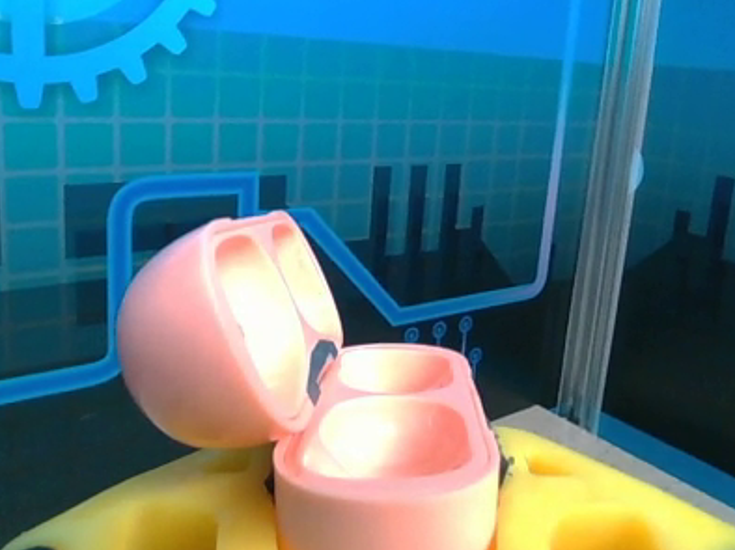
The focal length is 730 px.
- Along the viewing direction, how far away is the point at (605, 297)? No need to be exact.
- Approx. 33 inches
- The point at (17, 345) is it farther from camera than the point at (651, 414)? True or false?
- False
- What's the 3D distance the point at (17, 345) to the point at (75, 4)? No need to be exact.
- Approx. 9 inches
- How far does the camera sit from the point at (75, 4)? No need to be exact.
- Approx. 18 inches
- Quick check: how far is the point at (131, 146) from the point at (605, 297)? No need to be exact.
- Approx. 22 inches
